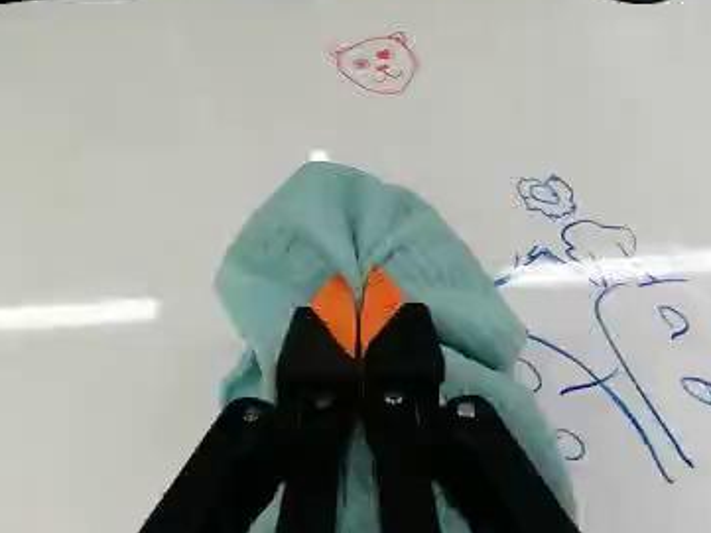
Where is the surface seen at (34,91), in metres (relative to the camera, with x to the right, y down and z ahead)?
(-0.308, -0.168, 0.431)

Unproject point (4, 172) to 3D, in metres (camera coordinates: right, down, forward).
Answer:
(-0.293, -0.079, 0.383)

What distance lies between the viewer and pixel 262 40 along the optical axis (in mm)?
452

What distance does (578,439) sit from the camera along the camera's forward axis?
0.881 feet

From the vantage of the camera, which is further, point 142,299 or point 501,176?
point 501,176

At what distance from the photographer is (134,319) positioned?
31.5 centimetres

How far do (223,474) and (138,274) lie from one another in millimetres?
253

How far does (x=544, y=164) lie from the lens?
0.359 m

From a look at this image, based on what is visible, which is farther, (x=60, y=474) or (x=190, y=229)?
(x=190, y=229)

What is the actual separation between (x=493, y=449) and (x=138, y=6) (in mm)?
568

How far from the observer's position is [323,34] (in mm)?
451

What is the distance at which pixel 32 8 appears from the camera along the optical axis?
499 millimetres

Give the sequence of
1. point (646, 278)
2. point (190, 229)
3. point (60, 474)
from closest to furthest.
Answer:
point (60, 474), point (646, 278), point (190, 229)

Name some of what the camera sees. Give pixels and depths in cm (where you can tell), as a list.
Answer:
- green towel [355, 211]
- small red face drawing [377, 61]: 42.7 cm

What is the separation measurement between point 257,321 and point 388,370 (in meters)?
0.058

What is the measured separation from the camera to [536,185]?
1.146ft

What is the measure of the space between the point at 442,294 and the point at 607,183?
0.241 meters

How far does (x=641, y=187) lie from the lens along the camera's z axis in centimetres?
34.2
